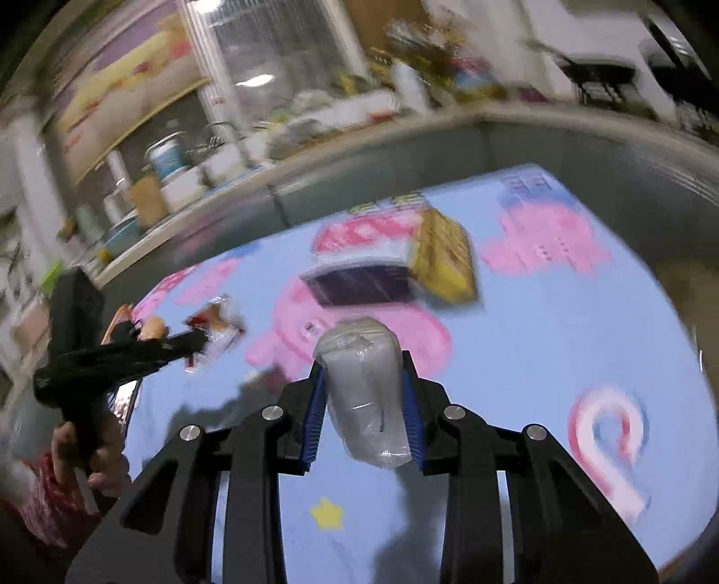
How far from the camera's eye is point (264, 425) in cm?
7.2

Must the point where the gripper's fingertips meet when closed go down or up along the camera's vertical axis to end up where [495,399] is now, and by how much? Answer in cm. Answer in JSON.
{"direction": "down", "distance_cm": 4.3}

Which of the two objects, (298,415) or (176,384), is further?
(176,384)

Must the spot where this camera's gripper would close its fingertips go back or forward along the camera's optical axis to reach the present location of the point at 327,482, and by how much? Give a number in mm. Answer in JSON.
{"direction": "forward", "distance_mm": 46}

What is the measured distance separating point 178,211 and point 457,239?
136.7 centimetres

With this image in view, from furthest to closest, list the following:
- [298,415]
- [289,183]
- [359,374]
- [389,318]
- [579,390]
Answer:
[289,183] → [389,318] → [579,390] → [359,374] → [298,415]

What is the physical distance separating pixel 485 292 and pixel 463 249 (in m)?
0.05

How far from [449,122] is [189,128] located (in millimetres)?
1230

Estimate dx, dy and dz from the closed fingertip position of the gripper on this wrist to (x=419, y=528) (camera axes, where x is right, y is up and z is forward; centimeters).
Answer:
(3.6, -11.7, 0.0)

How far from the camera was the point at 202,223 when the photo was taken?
2.473 feet

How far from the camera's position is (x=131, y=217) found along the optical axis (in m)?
1.07

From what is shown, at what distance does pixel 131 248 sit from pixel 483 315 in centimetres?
108.7

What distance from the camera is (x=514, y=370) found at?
0.19 metres

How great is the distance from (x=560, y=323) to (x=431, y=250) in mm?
141

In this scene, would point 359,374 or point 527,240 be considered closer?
point 359,374

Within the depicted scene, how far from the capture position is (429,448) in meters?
0.07

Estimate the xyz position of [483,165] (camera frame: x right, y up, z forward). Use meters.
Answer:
(0.438, 0.463, 0.858)

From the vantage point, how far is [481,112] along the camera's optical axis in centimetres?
73.8

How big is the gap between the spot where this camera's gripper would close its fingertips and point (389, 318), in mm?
156

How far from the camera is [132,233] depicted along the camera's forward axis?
104.5cm

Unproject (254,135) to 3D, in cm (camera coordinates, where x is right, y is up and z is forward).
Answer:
(-50.5, 74.2, 107.8)

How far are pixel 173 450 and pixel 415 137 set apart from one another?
92.1 centimetres

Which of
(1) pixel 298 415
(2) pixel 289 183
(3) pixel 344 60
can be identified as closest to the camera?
(1) pixel 298 415

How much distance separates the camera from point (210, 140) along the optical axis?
1085mm

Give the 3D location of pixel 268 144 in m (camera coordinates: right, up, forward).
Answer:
(-0.431, 0.691, 1.096)

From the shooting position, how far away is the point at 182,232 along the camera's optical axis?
2.459ft
